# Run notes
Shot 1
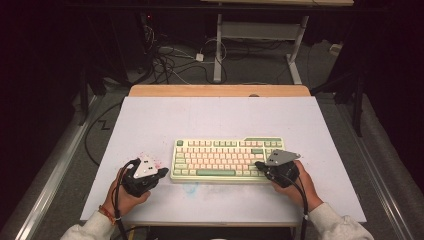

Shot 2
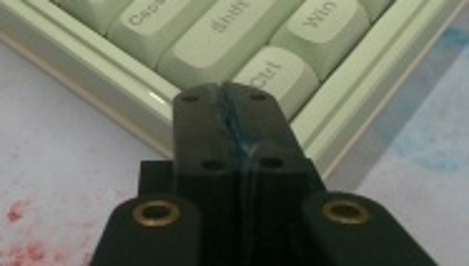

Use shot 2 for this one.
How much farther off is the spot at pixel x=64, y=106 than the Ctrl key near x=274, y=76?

3.5 cm

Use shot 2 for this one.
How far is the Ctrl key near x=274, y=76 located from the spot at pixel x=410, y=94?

5.0 cm

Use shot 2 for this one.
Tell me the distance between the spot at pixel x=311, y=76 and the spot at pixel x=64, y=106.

8.0 cm

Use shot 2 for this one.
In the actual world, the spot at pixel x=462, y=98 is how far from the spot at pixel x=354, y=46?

3.8 cm

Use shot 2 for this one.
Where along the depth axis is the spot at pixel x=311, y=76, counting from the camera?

13.9 cm

